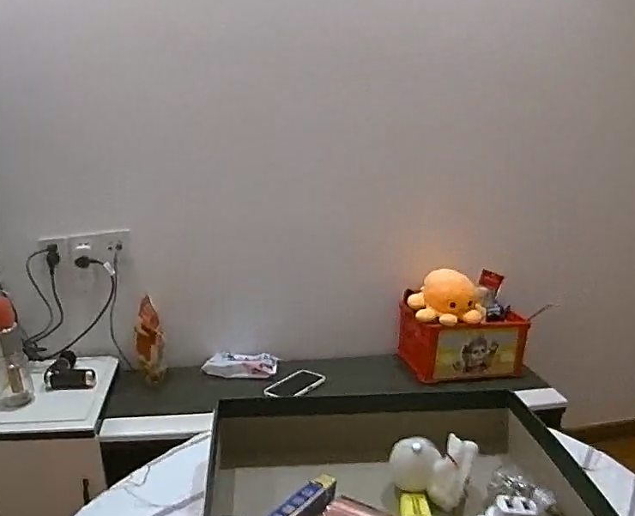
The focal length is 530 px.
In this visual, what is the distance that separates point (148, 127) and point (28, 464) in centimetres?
86.8

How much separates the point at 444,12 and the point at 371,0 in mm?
214

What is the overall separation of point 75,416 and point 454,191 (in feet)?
3.795

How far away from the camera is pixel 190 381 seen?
1.287m

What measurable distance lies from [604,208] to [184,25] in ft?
4.549

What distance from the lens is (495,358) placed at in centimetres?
135.6

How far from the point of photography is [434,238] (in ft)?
4.903

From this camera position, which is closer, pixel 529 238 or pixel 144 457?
pixel 144 457

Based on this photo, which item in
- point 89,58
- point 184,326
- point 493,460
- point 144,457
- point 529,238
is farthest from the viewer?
point 529,238

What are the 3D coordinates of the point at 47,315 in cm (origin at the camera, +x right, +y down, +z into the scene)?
(-71.7, 13.6, 128.1)

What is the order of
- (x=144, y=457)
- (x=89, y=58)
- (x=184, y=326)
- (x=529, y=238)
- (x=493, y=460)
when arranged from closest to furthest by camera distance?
1. (x=493, y=460)
2. (x=144, y=457)
3. (x=89, y=58)
4. (x=184, y=326)
5. (x=529, y=238)

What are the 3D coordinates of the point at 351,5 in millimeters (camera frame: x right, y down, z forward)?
(128, -686, 1326)

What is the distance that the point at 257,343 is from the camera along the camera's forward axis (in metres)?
1.434

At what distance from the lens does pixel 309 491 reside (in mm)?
358

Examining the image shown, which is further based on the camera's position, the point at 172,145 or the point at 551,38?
the point at 551,38

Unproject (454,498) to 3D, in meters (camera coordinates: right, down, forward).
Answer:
(0.111, 0.170, 0.361)

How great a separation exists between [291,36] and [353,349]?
87.0 cm

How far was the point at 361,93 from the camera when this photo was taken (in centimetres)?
137.6

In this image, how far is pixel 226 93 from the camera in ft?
4.262

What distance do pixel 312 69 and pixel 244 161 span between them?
0.308 meters

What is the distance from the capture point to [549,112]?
4.949ft

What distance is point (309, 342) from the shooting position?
1.466 m
